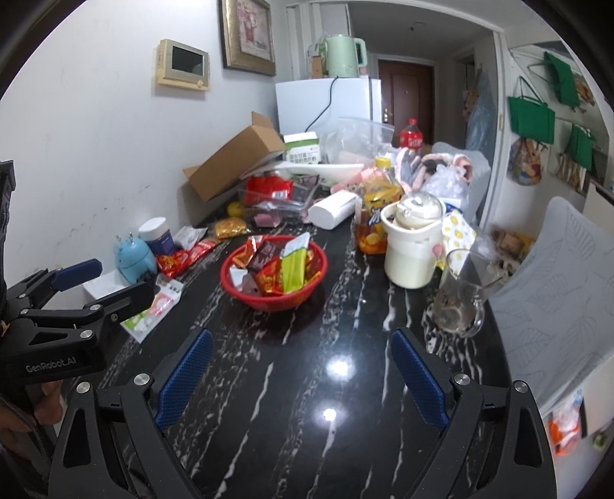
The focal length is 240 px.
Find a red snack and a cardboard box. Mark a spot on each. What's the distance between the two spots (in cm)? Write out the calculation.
Red snack: at (261, 189), depth ≈ 64.2 cm
Cardboard box: at (259, 144), depth ≈ 50.7 cm
Difference in the image plane ≈ 7.6 cm
Depth difference = 64.2 - 50.7 = 13.5 cm
Total distance = √(difference in the image plane² + depth difference²) = √(7.6² + 13.5²) = 15.5 cm
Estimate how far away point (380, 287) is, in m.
0.408
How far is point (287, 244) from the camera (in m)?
0.435
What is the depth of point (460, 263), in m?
0.300
